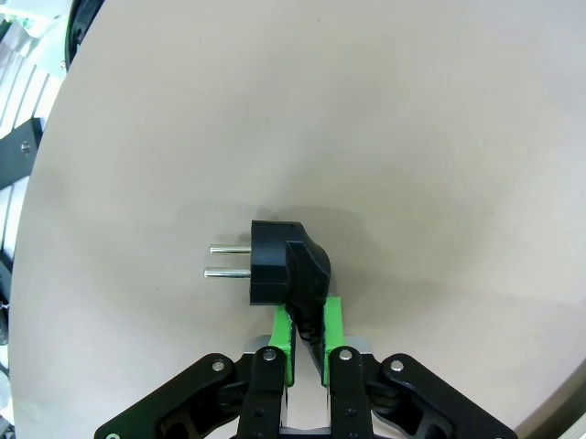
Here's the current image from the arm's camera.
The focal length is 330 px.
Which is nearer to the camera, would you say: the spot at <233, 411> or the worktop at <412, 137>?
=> the spot at <233, 411>
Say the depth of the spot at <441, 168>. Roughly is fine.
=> 14 cm
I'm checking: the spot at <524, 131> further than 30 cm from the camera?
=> no
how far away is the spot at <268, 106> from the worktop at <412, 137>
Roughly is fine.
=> 7 cm
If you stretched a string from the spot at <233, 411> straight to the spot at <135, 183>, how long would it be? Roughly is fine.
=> 11 cm
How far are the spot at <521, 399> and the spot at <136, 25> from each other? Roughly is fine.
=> 34 cm
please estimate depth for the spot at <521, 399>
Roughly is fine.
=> 18 cm
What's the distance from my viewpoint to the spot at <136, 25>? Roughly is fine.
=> 13 cm
